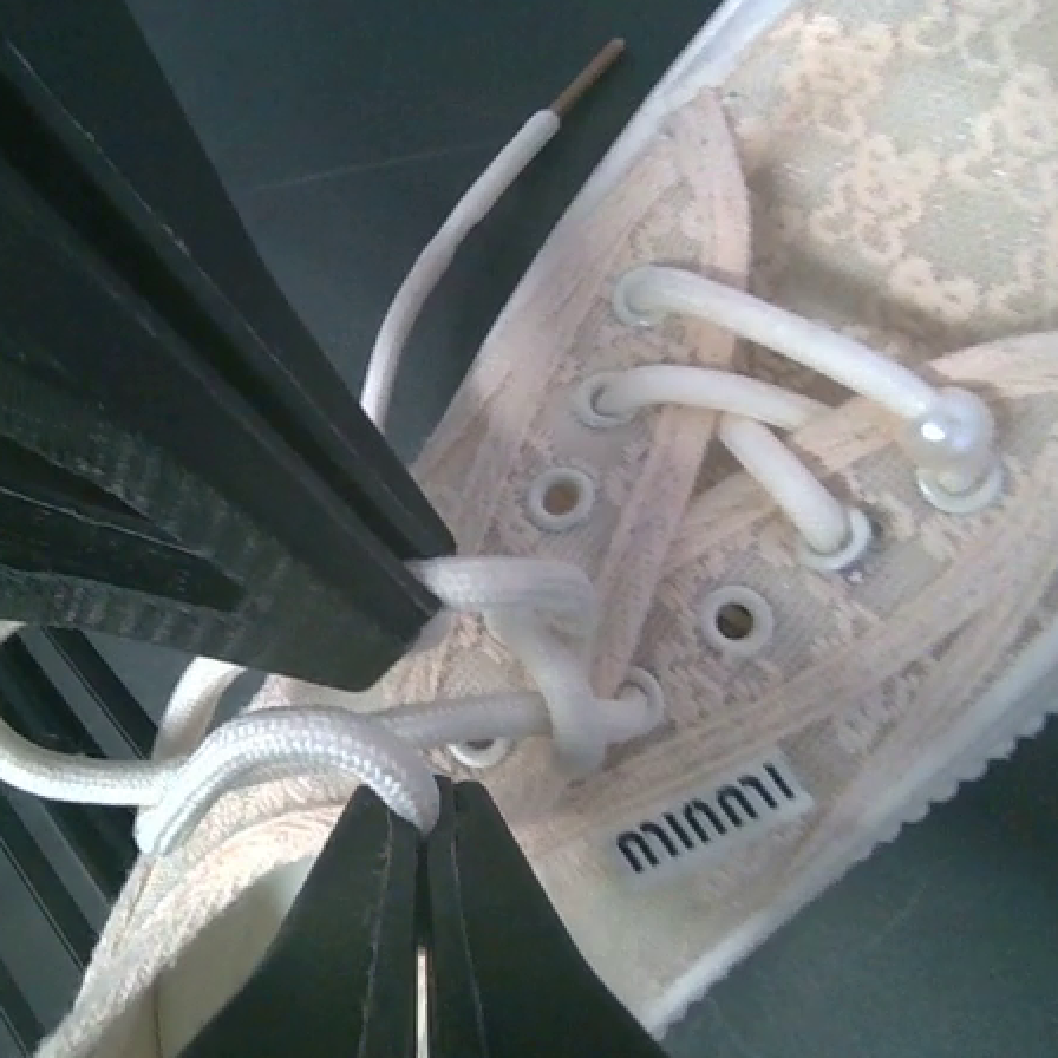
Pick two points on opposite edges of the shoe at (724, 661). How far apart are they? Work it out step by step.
Actual span ≈ 8.2 cm
Opposite edges: (475, 365), (878, 844)
Span in the image = √((878 - 475)² + (844 - 365)²) = 626 px
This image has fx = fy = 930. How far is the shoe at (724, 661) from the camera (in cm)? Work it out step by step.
Depth = focal length · actual span / span in the image = 930 · 8.2 / 626 = 12.2 cm
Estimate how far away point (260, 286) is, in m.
0.085
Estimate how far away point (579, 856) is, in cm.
11.2
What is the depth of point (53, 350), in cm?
6.9
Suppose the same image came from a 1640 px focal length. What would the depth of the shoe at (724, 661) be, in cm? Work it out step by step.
Depth = focal length · actual span / span in the image = 1640 · 8.2 / 626 = 21.5 cm
